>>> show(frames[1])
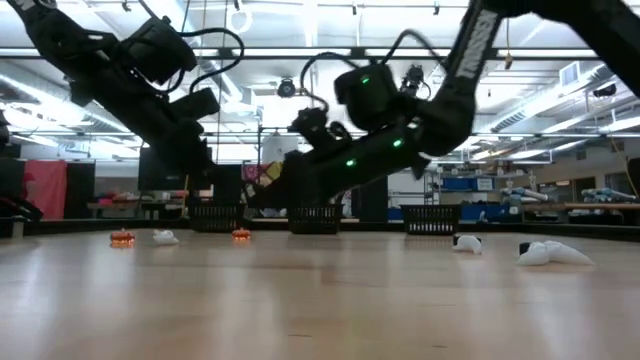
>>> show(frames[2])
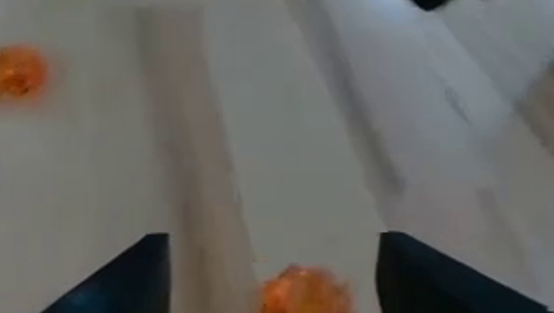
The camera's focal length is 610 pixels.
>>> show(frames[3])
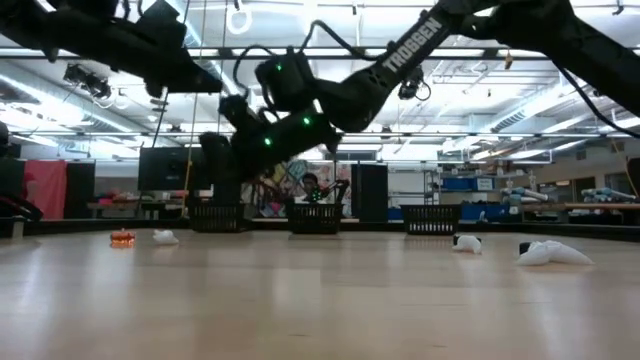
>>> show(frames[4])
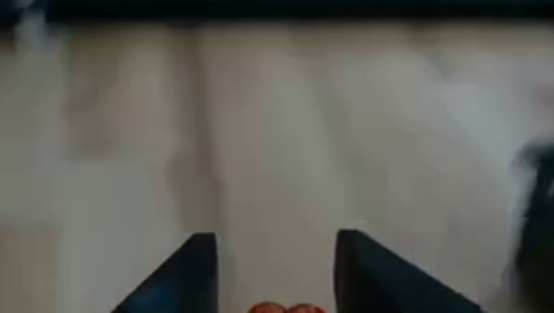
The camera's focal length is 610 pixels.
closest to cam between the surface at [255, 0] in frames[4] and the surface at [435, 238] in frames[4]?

Of the surface at [255, 0] in frames[4] and the surface at [435, 238] in frames[4], the one in front from the camera's view is the surface at [435, 238] in frames[4].

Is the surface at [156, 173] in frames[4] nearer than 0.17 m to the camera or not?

No.

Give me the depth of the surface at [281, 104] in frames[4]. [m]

The distance between the lens and the surface at [281, 104] in frames[4] is 0.282 m.

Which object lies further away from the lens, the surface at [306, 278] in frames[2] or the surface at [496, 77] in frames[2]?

Given the surface at [306, 278] in frames[2] and the surface at [496, 77] in frames[2], the farther one from the lens is the surface at [496, 77] in frames[2].

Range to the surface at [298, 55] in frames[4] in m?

Along the camera's viewing axis, the surface at [298, 55] in frames[4] is 0.315 m out.

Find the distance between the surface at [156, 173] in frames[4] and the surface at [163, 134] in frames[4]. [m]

A string stretched from the surface at [156, 173] in frames[4] to the surface at [163, 134] in frames[4] would measure 0.024 m.

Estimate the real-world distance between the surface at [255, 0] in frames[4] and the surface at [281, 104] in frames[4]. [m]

A straight line from the surface at [255, 0] in frames[4] to the surface at [281, 104] in frames[4] would be 0.076 m long.

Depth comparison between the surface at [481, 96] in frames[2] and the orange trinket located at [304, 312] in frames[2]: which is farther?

Between the surface at [481, 96] in frames[2] and the orange trinket located at [304, 312] in frames[2], the more distant from the lens is the surface at [481, 96] in frames[2].

